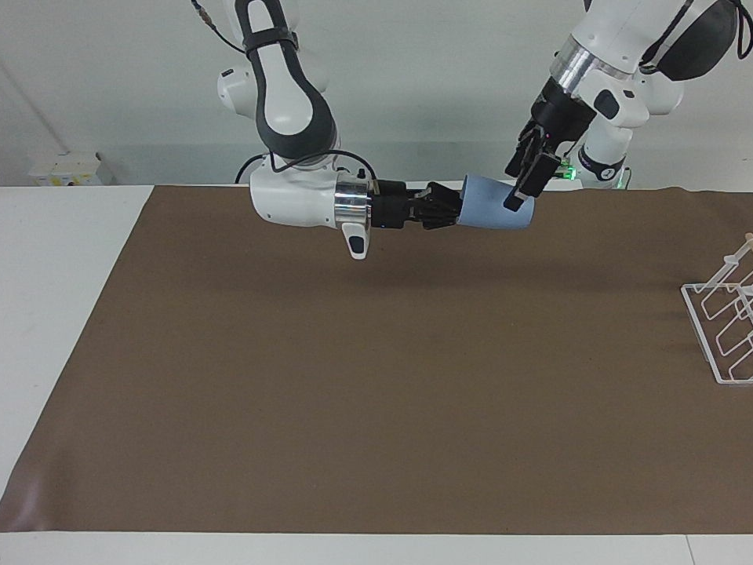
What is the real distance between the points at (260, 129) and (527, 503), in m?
0.71
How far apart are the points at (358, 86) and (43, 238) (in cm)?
102.5
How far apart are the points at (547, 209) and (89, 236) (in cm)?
109.9
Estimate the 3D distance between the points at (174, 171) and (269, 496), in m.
1.60
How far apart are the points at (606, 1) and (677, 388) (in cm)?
71.6
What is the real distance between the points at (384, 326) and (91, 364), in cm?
57.3
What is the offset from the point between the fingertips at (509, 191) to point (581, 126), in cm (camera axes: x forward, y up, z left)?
-11.0, 5.8, -7.4
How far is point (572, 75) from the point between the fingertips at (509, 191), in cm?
18.9
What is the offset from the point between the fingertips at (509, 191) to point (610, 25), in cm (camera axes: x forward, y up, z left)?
-18.9, 14.0, -8.2
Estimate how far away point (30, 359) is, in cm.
94.4
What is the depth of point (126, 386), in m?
0.92
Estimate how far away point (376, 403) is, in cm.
90.9
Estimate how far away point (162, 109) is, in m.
1.72
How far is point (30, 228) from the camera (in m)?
1.14
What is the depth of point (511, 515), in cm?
79.8
